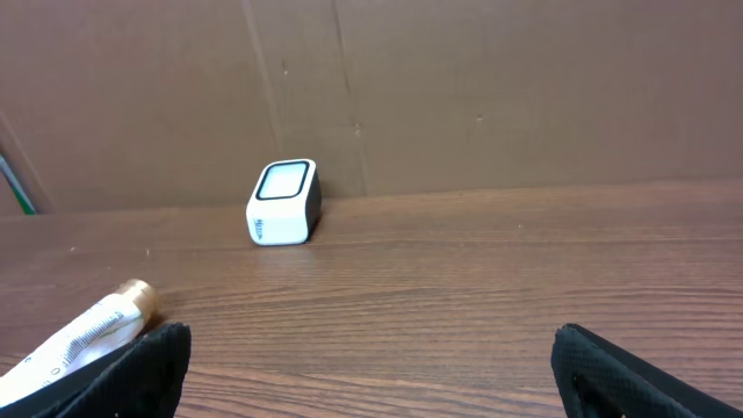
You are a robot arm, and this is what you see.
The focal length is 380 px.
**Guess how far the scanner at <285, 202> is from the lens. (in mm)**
Around 527 millimetres

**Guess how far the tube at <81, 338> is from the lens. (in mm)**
Around 347 millimetres

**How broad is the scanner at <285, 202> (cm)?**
Around 10.6 centimetres

